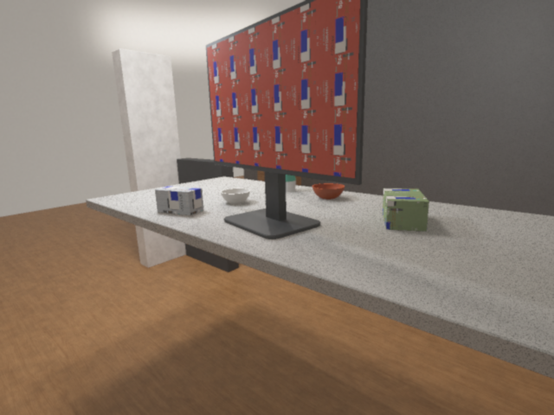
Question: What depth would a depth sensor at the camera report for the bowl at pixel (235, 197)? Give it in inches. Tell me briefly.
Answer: In this image, the depth of the bowl at pixel (235, 197) is roughly 40.9 inches.

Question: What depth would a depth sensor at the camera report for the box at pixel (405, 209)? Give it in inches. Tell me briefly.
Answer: In this image, the depth of the box at pixel (405, 209) is roughly 29.3 inches.

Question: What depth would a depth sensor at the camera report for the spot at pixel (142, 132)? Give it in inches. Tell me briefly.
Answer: In this image, the depth of the spot at pixel (142, 132) is roughly 88.0 inches.

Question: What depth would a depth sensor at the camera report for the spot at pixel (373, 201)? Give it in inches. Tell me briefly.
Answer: In this image, the depth of the spot at pixel (373, 201) is roughly 41.1 inches.

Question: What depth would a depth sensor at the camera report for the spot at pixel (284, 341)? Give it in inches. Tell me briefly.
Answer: In this image, the depth of the spot at pixel (284, 341) is roughly 60.6 inches.

